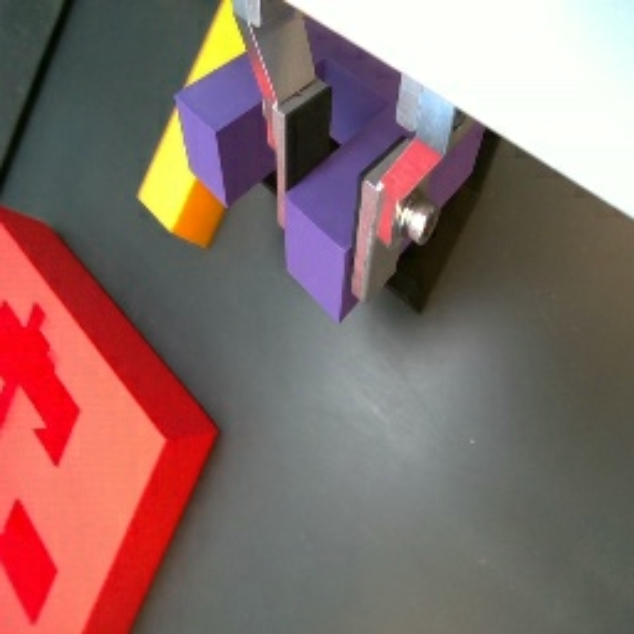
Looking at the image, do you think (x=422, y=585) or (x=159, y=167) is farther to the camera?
(x=159, y=167)

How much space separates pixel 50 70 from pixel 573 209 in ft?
1.449

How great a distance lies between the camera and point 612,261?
187mm

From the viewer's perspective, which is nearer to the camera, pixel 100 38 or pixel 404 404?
pixel 404 404

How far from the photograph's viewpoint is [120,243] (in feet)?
1.028

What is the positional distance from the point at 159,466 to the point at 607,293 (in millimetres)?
243

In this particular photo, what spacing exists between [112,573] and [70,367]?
0.098m

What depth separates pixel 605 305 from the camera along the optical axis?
0.186 m

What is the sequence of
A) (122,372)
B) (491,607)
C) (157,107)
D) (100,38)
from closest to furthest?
(491,607)
(122,372)
(157,107)
(100,38)

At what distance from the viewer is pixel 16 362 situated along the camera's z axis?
11.53 inches

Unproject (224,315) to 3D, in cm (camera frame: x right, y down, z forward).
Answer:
(-5.9, -0.2, 26.9)

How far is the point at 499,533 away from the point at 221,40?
10.51 inches

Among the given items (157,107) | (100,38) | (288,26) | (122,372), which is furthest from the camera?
(100,38)

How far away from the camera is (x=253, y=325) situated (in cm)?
25.9

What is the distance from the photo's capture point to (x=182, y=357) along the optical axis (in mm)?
280

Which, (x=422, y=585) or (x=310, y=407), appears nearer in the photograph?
(x=422, y=585)

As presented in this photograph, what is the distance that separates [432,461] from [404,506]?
0.95 inches

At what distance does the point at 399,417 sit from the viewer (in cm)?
21.9

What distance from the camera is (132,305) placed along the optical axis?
30.2 centimetres

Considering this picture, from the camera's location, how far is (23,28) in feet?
1.158

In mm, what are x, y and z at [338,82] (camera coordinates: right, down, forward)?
(15, -91, 197)

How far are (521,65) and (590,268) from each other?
0.166m

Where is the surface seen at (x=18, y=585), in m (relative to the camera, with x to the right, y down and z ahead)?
(-0.191, 0.131, 0.253)
